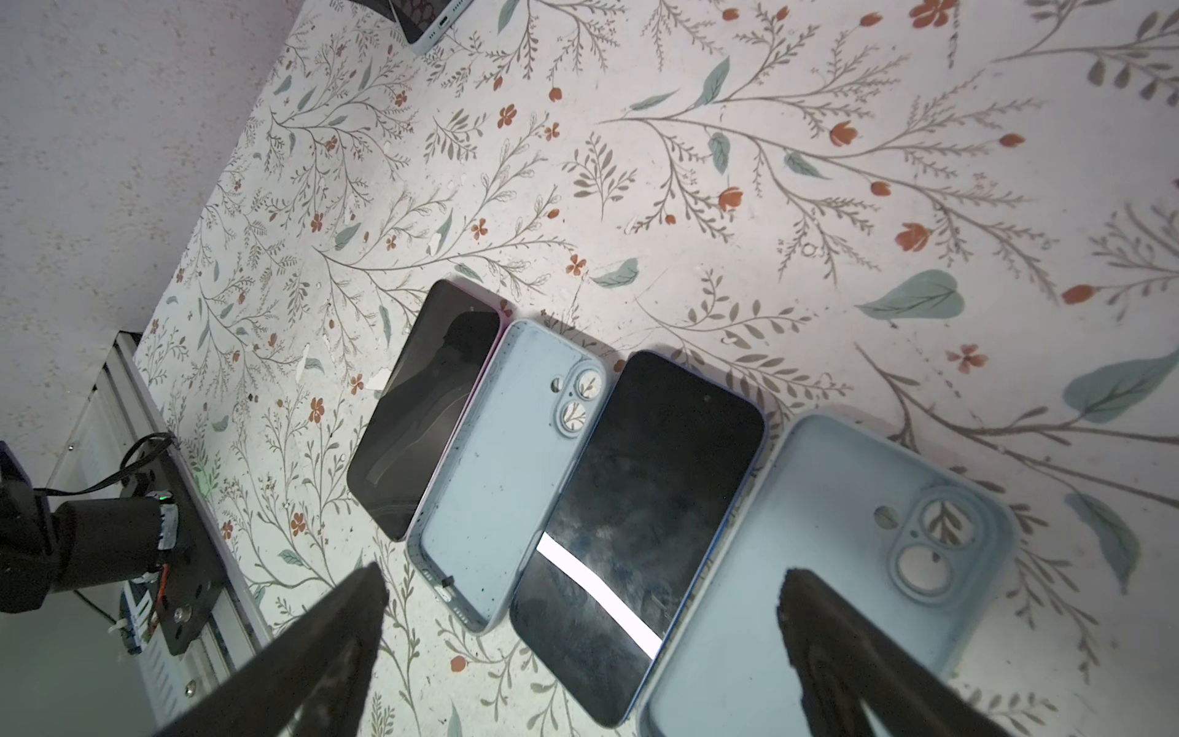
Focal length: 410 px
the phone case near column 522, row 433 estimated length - 6.1 inches.
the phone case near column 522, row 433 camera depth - 9.0 inches.
